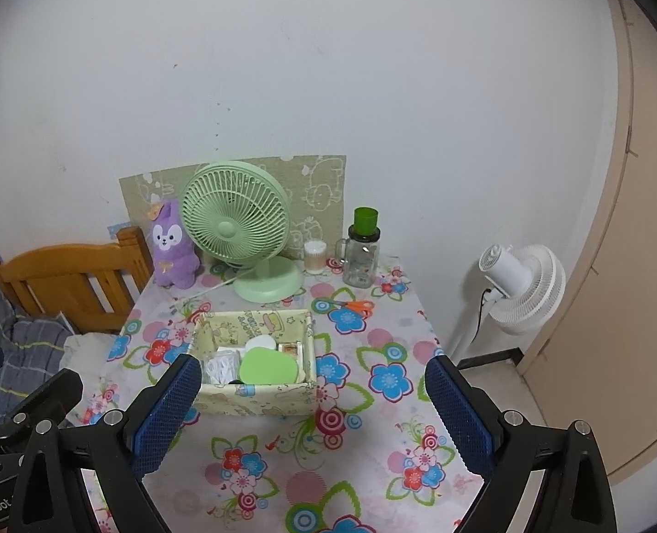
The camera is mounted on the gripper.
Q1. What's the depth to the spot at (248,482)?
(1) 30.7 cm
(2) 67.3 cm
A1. 1

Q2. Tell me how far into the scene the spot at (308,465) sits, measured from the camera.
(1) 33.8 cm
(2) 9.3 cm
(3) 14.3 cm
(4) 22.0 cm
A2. 1

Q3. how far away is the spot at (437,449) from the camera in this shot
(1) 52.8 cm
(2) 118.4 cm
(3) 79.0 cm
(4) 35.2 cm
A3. 4

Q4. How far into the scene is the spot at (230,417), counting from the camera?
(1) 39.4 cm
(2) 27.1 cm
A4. 1

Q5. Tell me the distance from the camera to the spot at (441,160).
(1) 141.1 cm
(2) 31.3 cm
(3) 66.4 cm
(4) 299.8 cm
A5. 3

